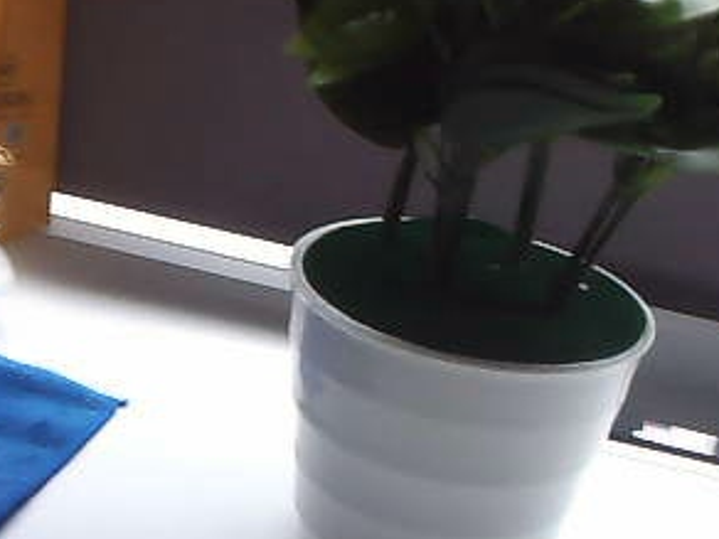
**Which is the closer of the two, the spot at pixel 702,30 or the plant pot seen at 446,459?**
Going with the spot at pixel 702,30.

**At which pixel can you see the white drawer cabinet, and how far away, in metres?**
I'd need a view that shows the white drawer cabinet, and this one doesn't.

